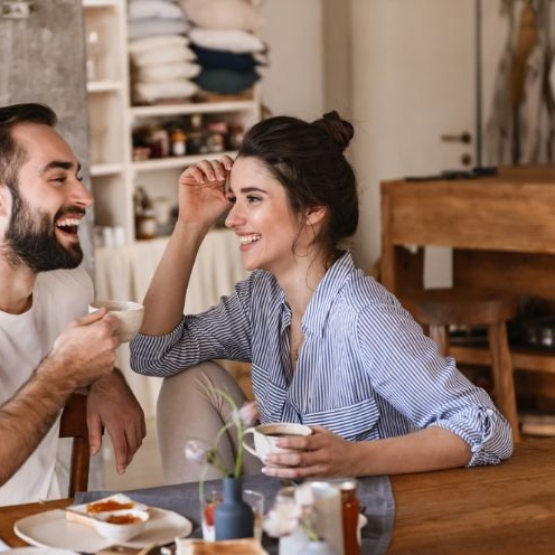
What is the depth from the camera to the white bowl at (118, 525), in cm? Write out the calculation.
Opposite edges: (93, 525), (149, 516)
Real size across the view ≈ 8.6 cm
Size in pixels = sqrt((149 - 93)^2 + (525 - 516)^2) = 57 px
Focal length ≈ 1300 px
Depth = focal length * real size / size in pixels = 1300 * 8.6 / 57 = 196.1 cm
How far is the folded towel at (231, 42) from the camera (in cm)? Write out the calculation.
Opposite edges: (188, 38), (264, 43)
Real size across the view ≈ 36.9 cm
Size in pixels = sqrt((264 - 188)^2 + (43 - 38)^2) = 76 px
Depth = focal length * real size / size in pixels = 1300 * 36.9 / 76 = 631.2 cm
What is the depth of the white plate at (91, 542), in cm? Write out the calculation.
Opposite edges: (14, 533), (193, 529)
Real size across the view ≈ 27.9 cm
Size in pixels = sqrt((193 - 14)^2 + (533 - 529)^2) = 179 px
Depth = focal length * real size / size in pixels = 1300 * 27.9 / 179 = 202.6 cm
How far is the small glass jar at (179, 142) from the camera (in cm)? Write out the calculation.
Opposite edges: (178, 127), (179, 156)
Real size across the view ≈ 14.2 cm
Size in pixels = sqrt((179 - 178)^2 + (156 - 127)^2) = 29 px
Depth = focal length * real size / size in pixels = 1300 * 14.2 / 29 = 636.6 cm
